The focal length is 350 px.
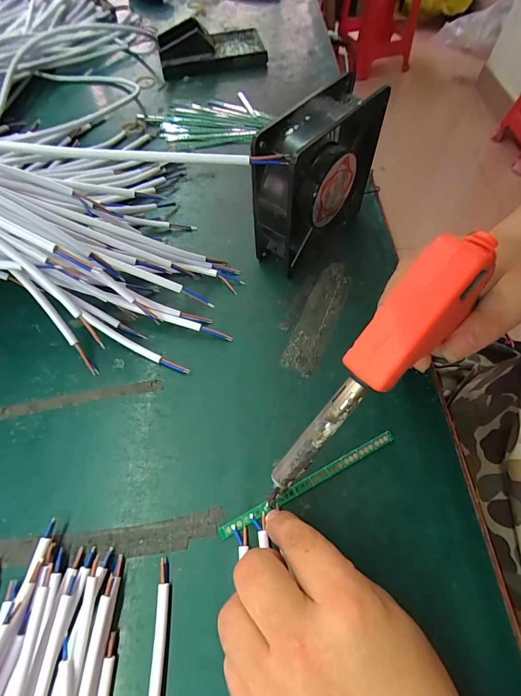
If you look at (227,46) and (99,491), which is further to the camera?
(227,46)

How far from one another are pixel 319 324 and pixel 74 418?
21.1 cm

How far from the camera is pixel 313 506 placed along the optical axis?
0.231 meters

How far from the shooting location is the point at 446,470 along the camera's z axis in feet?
0.799

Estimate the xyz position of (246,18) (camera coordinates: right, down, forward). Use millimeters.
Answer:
(-25, -583, 619)

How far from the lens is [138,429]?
0.858 ft

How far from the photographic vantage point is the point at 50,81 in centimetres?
52.7

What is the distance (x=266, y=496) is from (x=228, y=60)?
1.980ft

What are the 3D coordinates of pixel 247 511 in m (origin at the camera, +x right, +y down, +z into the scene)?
(-0.008, 0.108, 0.230)

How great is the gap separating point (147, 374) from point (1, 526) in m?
0.136

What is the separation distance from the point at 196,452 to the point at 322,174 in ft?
0.749

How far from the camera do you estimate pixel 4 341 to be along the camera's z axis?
30.5 centimetres

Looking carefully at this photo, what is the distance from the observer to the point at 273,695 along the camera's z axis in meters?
0.143

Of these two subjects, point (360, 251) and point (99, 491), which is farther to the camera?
point (360, 251)

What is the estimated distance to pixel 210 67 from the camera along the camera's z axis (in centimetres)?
51.7

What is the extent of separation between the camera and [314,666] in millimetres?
140

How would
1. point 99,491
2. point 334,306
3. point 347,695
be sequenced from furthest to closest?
point 334,306 → point 99,491 → point 347,695

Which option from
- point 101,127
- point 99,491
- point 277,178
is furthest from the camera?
point 101,127

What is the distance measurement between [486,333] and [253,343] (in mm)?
166

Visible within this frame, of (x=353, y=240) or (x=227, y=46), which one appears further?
(x=227, y=46)

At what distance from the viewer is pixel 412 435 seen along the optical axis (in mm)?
254

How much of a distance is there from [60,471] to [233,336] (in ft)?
0.532

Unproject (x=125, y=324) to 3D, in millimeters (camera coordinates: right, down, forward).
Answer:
(-118, -21, 304)
